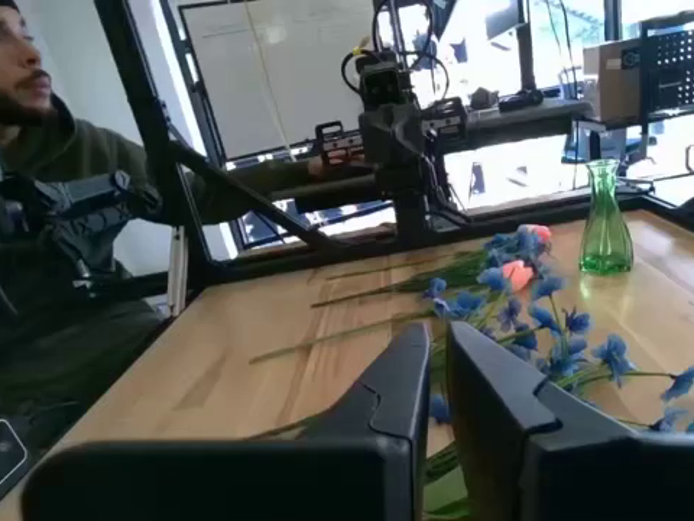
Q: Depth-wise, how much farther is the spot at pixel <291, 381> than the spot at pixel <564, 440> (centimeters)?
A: 41.8
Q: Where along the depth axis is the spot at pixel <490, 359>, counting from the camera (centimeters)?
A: 8.2
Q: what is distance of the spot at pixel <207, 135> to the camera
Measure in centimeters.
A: 329.0
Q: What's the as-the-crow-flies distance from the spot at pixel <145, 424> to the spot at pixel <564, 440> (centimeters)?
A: 47.5
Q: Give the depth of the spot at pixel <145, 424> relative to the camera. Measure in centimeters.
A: 45.9
